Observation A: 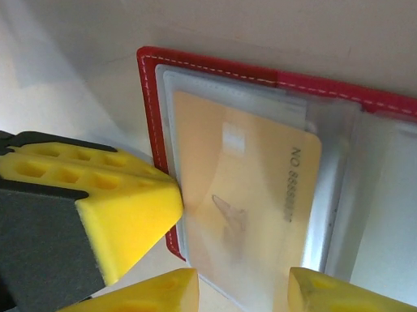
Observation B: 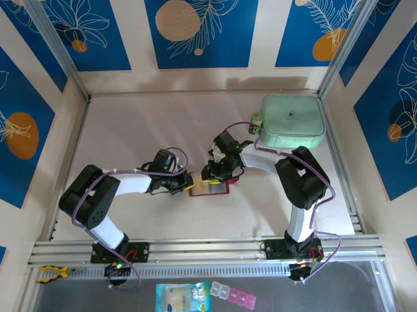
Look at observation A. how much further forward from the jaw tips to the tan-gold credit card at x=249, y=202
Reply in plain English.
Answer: The tan-gold credit card at x=249, y=202 is 0.8 inches ahead.
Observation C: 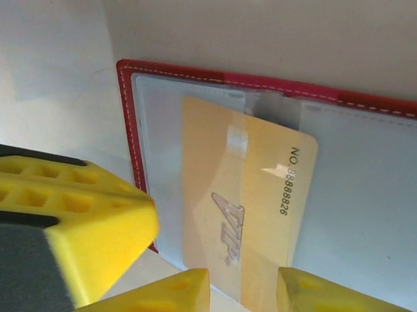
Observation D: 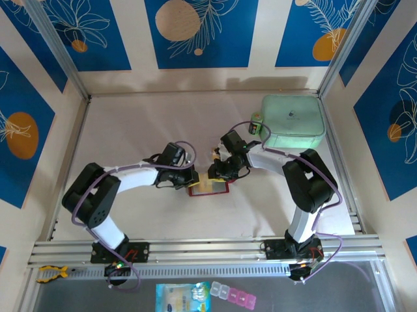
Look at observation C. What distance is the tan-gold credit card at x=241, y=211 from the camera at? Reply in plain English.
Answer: Approximately 4.7 inches.
